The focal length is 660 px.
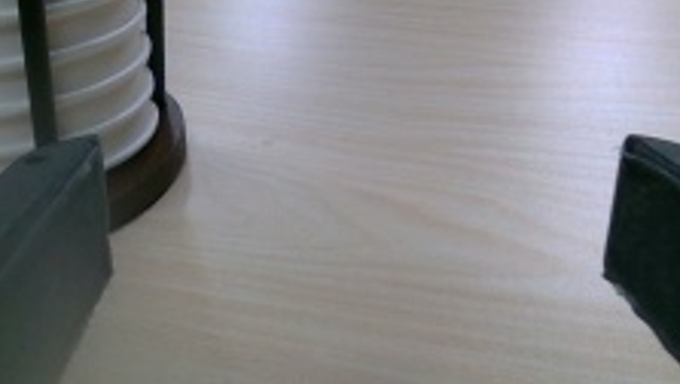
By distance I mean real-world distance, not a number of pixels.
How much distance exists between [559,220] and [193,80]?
16.6 cm

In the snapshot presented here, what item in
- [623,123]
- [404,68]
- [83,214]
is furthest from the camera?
[404,68]

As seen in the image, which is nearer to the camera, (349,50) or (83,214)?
(83,214)

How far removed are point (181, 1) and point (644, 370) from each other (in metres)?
0.30

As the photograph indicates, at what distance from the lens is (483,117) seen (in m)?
0.27

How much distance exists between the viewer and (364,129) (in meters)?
0.26

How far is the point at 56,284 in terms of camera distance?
0.282ft

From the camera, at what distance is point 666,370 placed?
0.554 feet

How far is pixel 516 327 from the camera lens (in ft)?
0.59

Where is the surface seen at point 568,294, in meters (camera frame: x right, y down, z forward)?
(0.063, 0.028, 0.189)

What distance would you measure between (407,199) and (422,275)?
0.04m

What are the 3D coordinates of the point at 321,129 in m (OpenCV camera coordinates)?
(-0.008, -0.025, 0.259)

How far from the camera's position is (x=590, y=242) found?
0.21 m

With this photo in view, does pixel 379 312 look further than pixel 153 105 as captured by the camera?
No

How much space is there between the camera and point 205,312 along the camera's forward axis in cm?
18.0

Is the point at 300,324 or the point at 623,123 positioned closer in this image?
the point at 300,324

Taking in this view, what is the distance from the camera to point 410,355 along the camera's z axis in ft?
0.56

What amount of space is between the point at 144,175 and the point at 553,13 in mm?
253

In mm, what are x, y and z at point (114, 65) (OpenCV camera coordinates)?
(-69, -38, 194)

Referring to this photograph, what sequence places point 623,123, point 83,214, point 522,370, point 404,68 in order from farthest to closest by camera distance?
1. point 404,68
2. point 623,123
3. point 522,370
4. point 83,214

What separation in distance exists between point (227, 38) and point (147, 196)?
0.14 meters

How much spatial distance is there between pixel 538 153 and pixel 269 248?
0.355 ft

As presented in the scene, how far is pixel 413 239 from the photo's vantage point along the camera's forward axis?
207mm
